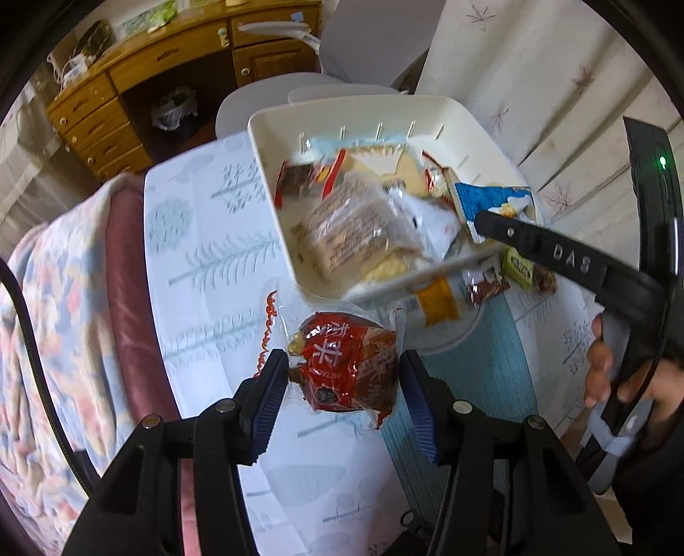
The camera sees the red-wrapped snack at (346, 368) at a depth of 10.1 cm.
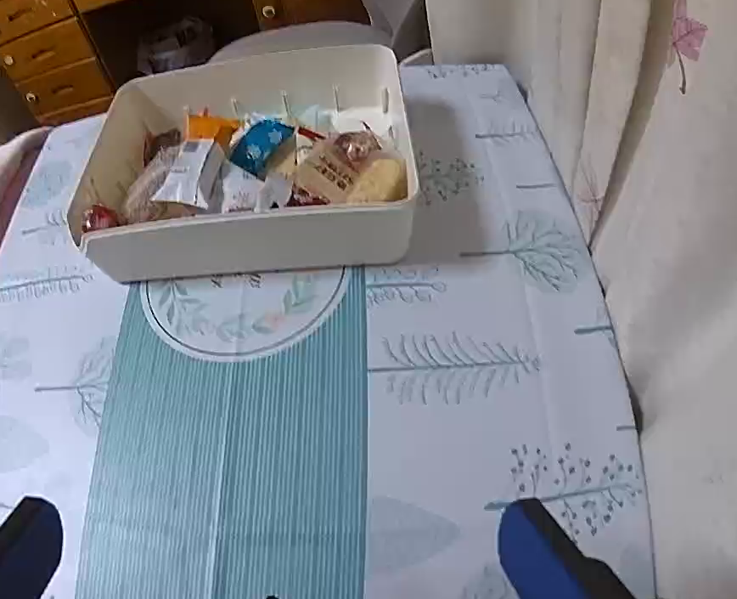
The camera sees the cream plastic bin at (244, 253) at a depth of 44.7 cm.
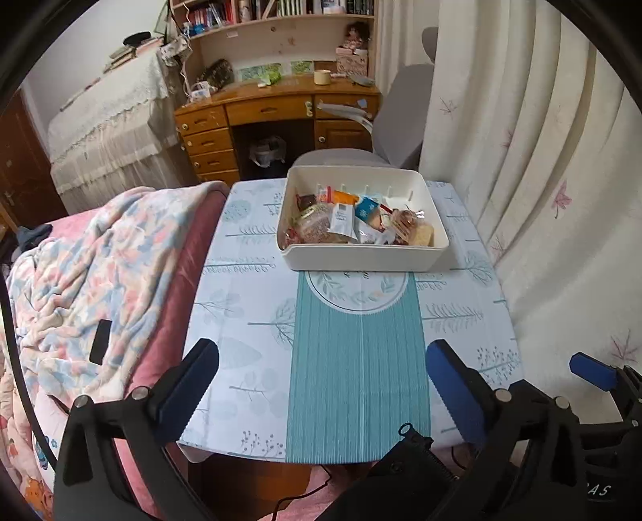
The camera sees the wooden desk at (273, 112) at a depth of 112.7 cm.
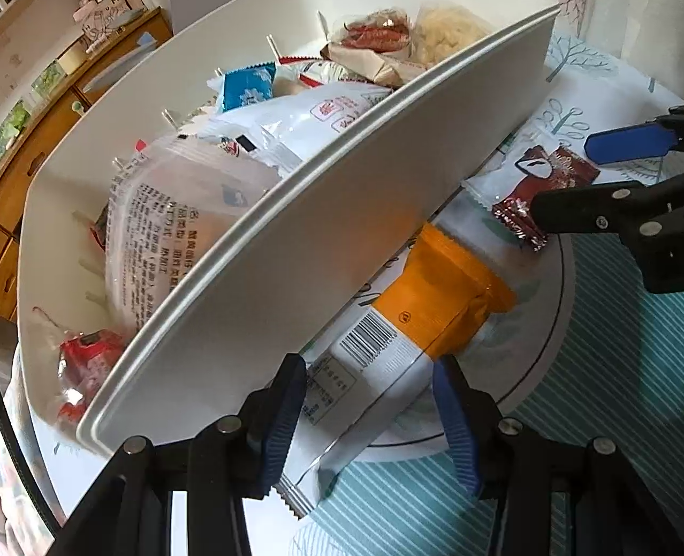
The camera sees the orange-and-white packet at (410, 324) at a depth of 13.0 cm.
